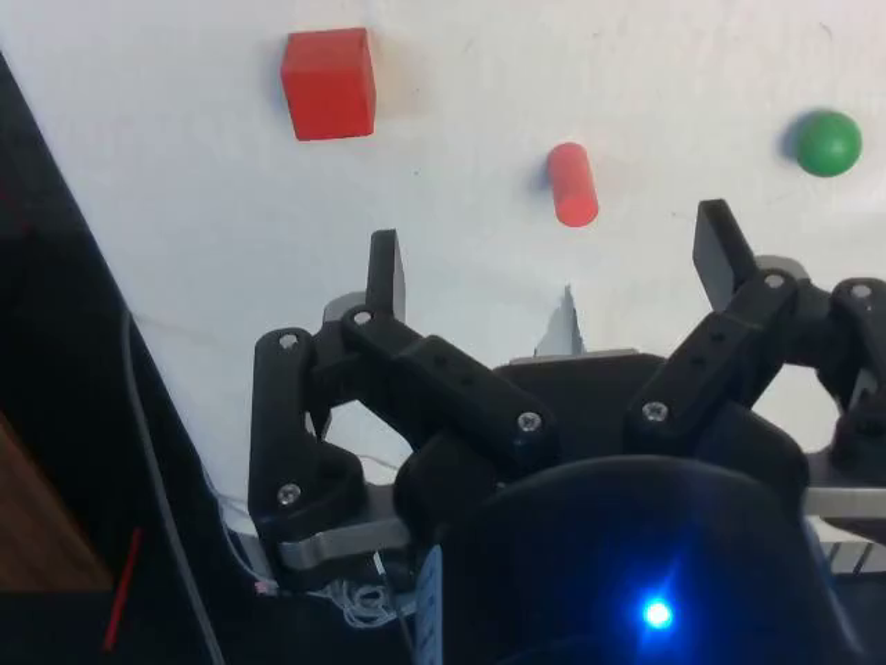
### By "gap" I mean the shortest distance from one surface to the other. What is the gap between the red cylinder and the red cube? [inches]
5.1

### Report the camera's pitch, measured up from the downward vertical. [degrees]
46

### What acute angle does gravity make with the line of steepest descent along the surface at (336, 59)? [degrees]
3

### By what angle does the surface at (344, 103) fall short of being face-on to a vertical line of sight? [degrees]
4

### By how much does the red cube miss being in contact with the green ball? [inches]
11.4

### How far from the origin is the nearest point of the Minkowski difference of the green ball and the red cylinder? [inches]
5.6

